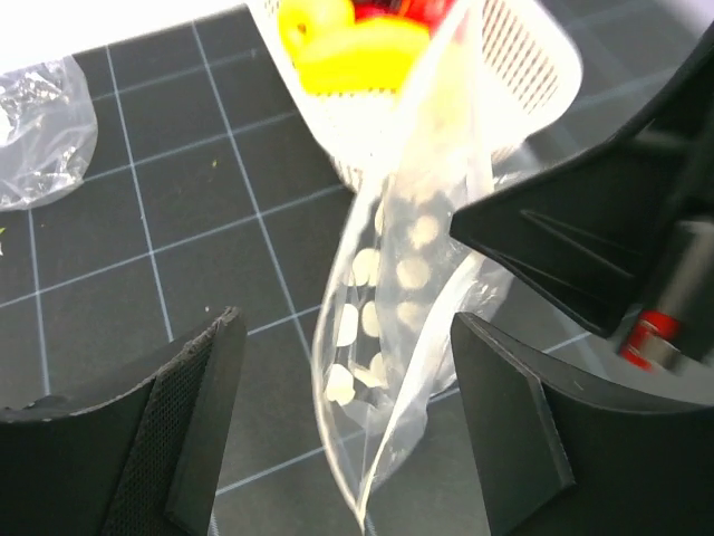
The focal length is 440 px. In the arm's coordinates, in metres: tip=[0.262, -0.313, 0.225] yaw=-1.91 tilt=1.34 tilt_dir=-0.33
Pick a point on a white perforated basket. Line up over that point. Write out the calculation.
White perforated basket: at (533, 67)
Going straight down, the gripper lands at: (359, 413)
Gap right in the image ~ 0.160 m
Gap up in the image ~ 0.288 m
Image right, in the arm's axes = (cos(yaw), sin(yaw)) = (cos(-1.91), sin(-1.91)) = (-0.333, -0.943)
Image up, in the arm's axes = (-sin(yaw), cos(yaw)) = (0.943, -0.333)
Move = gap right * image right + gap up * image up = 0.160 * (-0.333, -0.943) + 0.288 * (0.943, -0.333) = (0.218, -0.247) m
New position = tip + move = (0.262, -0.313) + (0.218, -0.247) = (0.480, -0.560) m
Distance to move = sqrt(0.218**2 + (-0.247)**2) = 0.329 m
Lined up before moving (within 0.02 m)? 0.329 >= 0.02, so no
